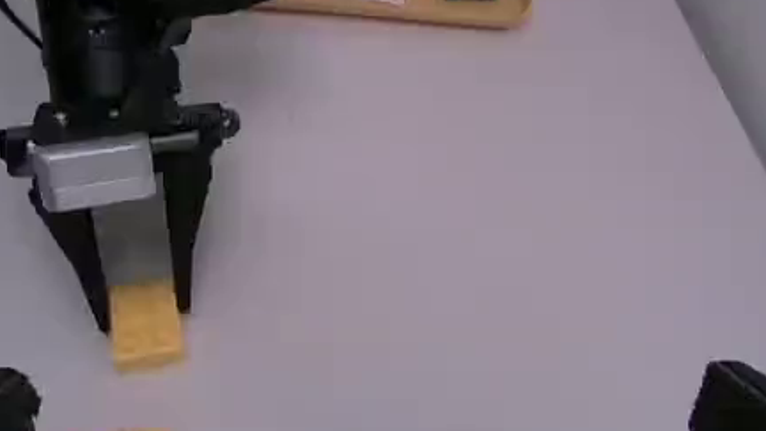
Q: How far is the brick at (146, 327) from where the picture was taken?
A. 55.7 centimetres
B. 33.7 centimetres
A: B. 33.7 centimetres
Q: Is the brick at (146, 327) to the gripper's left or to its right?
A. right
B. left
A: B. left
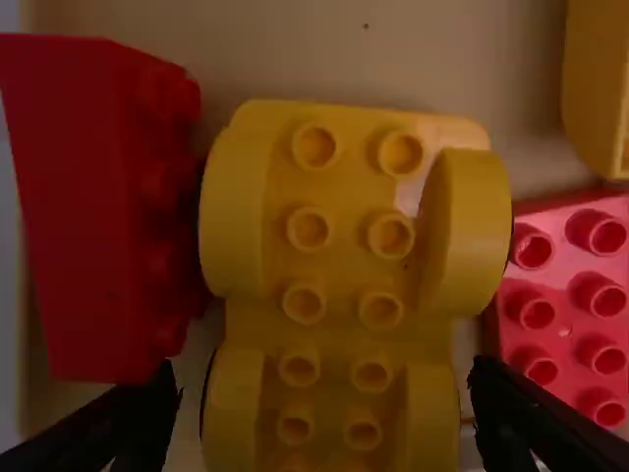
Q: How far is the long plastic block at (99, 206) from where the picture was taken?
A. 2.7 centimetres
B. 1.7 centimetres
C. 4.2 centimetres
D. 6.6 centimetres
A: D. 6.6 centimetres
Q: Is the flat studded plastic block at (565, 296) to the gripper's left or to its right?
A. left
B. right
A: B. right
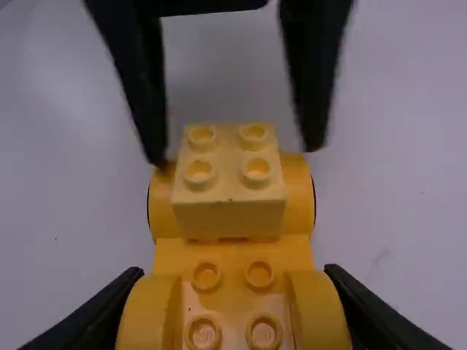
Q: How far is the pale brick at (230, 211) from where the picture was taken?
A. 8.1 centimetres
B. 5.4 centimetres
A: A. 8.1 centimetres
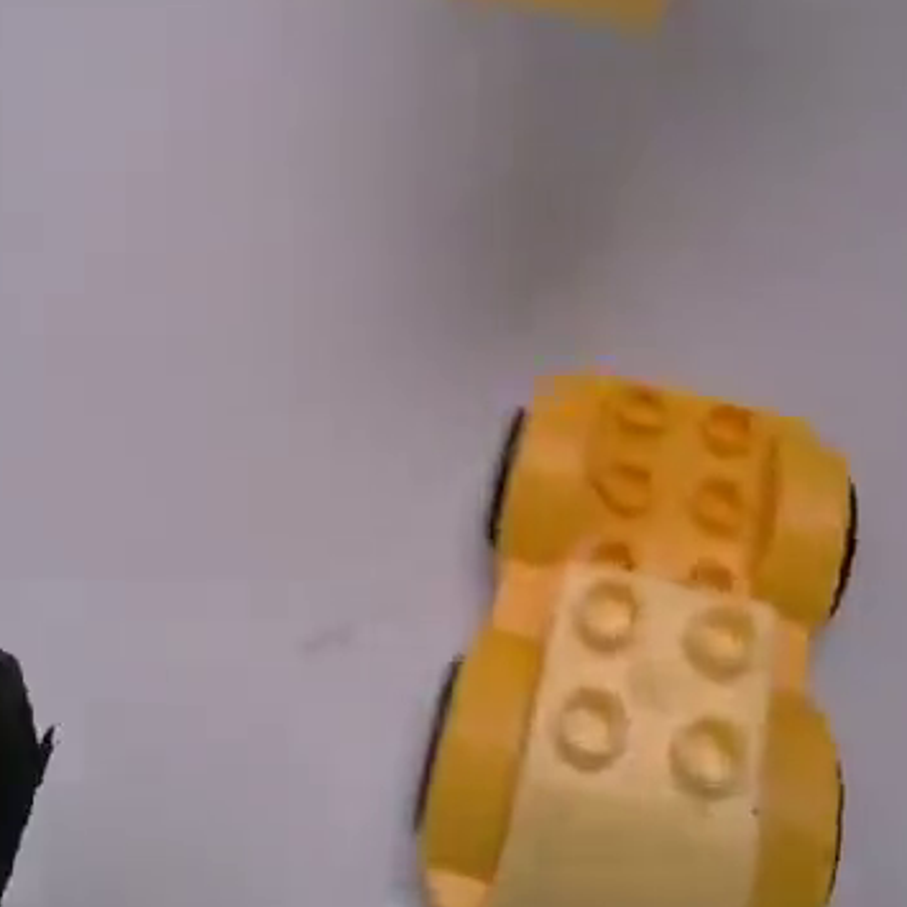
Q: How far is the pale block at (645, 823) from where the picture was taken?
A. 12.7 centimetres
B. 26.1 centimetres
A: A. 12.7 centimetres
